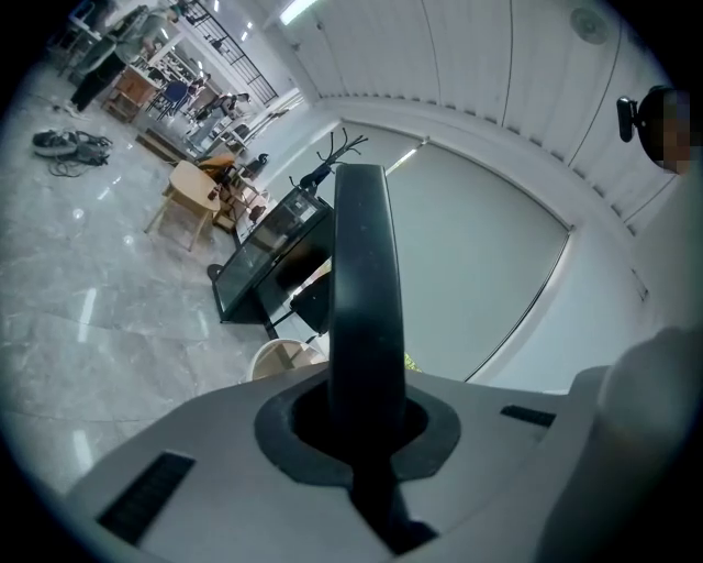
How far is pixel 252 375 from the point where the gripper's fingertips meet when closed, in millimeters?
616

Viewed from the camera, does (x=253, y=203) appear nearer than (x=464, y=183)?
No

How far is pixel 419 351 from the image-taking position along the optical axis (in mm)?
1164

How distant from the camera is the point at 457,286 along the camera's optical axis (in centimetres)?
119.1

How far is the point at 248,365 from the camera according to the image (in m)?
0.998

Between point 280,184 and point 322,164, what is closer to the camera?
point 322,164

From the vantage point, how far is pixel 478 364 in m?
0.979

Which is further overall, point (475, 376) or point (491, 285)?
point (491, 285)

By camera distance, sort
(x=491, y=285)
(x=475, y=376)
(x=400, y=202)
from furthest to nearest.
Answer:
(x=400, y=202)
(x=491, y=285)
(x=475, y=376)

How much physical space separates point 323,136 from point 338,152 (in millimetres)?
1828

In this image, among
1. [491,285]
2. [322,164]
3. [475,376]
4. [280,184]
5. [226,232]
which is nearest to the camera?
[475,376]

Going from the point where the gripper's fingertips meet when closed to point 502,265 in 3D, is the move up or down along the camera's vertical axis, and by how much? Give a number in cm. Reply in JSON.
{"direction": "up", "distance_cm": 16.7}

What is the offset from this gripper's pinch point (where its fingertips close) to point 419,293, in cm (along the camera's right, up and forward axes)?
(54.5, -5.8, 117.6)

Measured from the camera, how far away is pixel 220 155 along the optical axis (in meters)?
1.679

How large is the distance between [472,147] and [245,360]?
9.648ft

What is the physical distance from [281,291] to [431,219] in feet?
4.825

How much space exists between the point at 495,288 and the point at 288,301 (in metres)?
1.738

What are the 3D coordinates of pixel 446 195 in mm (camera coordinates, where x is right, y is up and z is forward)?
(952, 837, 1420)

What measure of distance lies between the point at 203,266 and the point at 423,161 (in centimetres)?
259.8

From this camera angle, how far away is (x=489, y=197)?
1.252 metres

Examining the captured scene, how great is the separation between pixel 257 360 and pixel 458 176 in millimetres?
2241

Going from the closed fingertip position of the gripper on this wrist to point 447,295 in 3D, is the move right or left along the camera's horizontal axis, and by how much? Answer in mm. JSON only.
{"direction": "right", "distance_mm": 756}

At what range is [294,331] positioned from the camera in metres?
1.300

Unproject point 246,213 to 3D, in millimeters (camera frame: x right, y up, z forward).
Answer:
(-1501, 946, 2089)

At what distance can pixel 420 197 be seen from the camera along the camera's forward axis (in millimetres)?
1510

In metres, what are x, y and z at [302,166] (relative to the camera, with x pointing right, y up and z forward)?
(-0.764, 1.797, 2.304)

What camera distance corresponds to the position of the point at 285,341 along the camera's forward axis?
817mm
